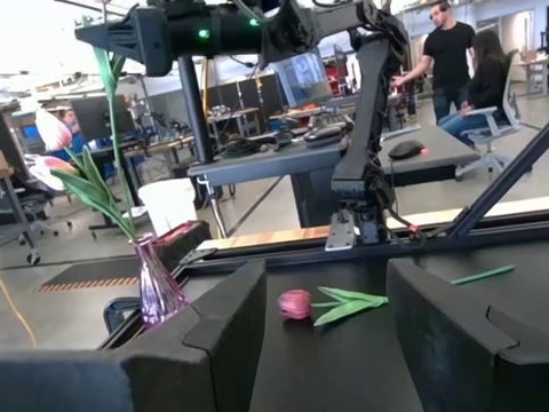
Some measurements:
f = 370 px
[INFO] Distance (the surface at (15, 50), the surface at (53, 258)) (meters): 2.73
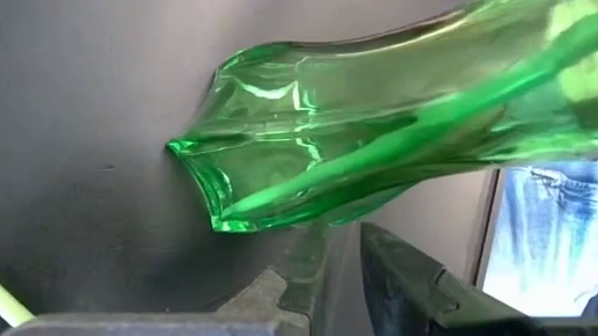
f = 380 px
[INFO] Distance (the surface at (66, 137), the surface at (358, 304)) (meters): 0.12
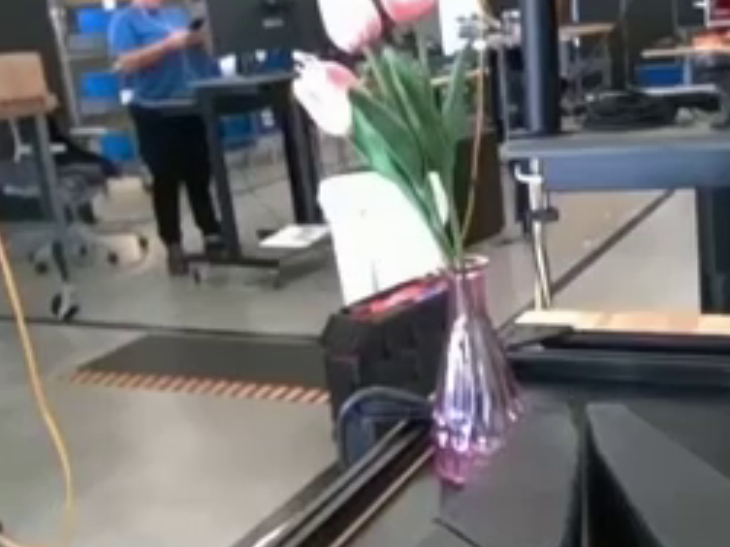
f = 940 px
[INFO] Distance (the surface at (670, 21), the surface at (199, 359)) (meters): 2.93
